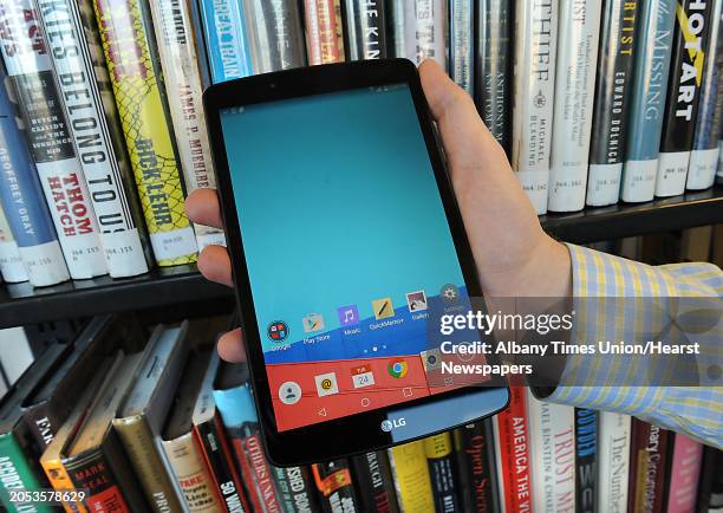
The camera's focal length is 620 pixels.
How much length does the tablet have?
8.2 inches
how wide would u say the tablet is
5.0 inches
